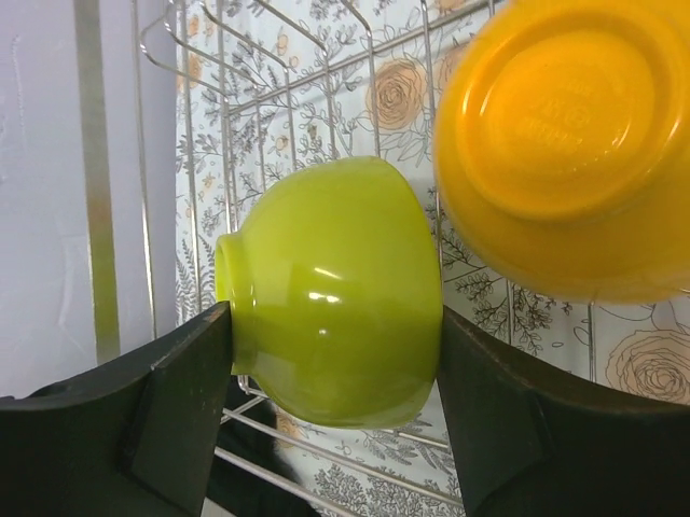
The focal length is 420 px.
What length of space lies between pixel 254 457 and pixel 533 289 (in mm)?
238

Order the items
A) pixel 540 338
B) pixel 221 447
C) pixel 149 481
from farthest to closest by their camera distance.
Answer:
1. pixel 221 447
2. pixel 540 338
3. pixel 149 481

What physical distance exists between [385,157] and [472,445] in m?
0.171

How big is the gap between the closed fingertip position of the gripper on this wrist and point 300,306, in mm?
26

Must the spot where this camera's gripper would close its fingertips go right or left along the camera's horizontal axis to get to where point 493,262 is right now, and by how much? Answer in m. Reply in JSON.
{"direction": "right", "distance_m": 0.053}

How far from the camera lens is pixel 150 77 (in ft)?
1.318

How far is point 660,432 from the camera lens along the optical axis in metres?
0.045

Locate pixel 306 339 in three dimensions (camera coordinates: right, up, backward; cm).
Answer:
(-0.9, -2.3, -12.6)

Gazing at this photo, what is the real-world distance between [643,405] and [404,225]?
8.2 cm

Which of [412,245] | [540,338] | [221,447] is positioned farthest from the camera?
[221,447]

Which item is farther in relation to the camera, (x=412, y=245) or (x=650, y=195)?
(x=412, y=245)

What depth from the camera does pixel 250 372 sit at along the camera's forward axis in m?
0.144

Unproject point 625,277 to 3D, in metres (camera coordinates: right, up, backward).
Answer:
(0.075, -0.004, -0.108)

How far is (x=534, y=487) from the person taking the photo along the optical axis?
7.2 cm

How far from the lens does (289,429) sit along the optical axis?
30.6cm

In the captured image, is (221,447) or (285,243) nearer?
(285,243)

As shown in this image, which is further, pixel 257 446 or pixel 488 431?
pixel 257 446

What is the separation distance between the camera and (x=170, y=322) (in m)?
0.434

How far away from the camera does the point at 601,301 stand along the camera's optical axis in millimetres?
124

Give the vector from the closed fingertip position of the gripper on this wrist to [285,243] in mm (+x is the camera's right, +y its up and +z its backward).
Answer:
(-15, 24, 16)

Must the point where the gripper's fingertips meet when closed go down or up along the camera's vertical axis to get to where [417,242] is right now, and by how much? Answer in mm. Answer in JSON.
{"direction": "up", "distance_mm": 24}

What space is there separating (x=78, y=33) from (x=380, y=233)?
23.4 centimetres

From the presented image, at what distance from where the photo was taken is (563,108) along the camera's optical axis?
0.102 metres

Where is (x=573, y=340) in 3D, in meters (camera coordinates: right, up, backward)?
(0.102, -0.034, -0.180)

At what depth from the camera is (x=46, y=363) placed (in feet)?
1.195

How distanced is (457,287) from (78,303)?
0.337 meters

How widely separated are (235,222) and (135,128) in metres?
0.158
